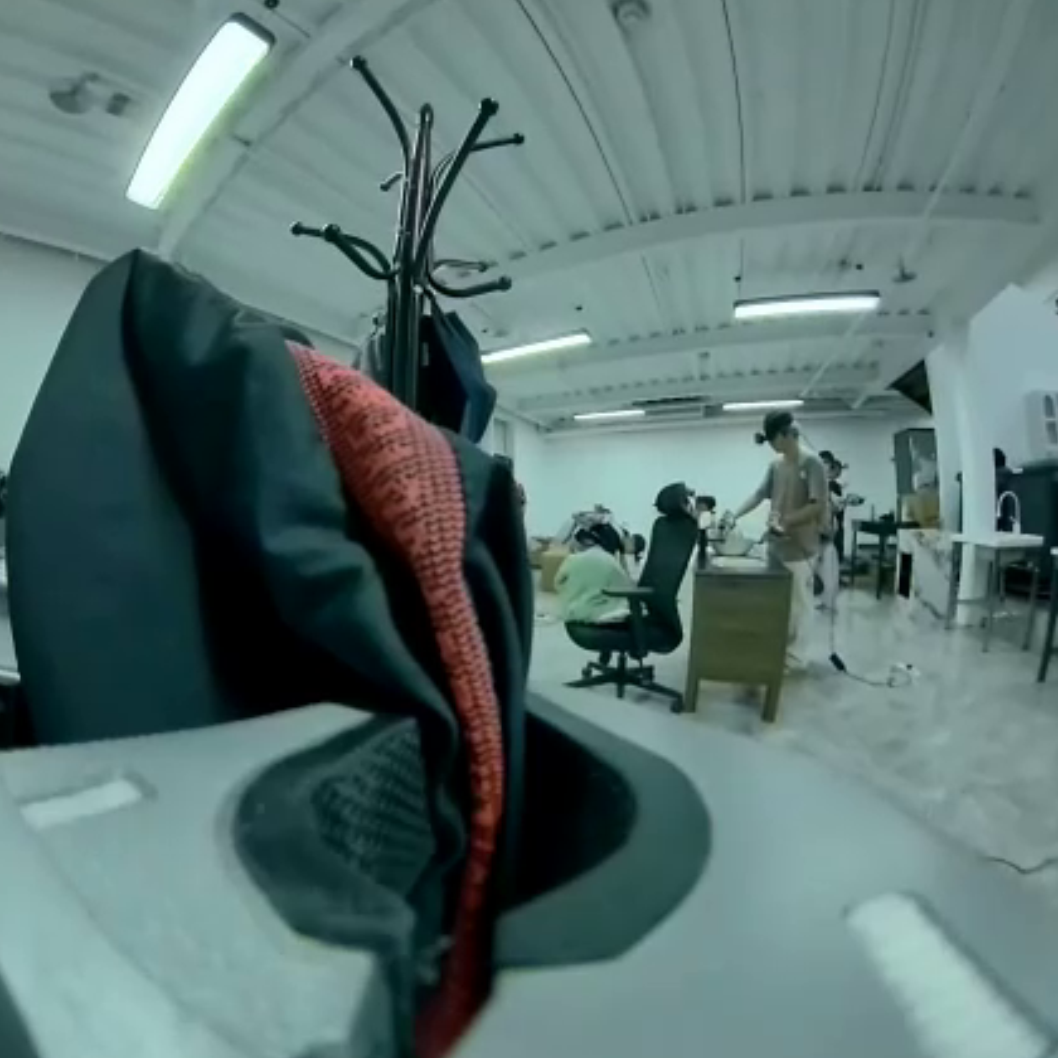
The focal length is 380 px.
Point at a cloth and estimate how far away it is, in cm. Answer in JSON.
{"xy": [585, 573], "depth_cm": 200.8}
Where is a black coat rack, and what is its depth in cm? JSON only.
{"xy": [411, 270], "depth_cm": 44.9}
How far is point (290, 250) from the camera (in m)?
2.330
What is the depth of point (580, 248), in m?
2.311
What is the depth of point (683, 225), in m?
1.940
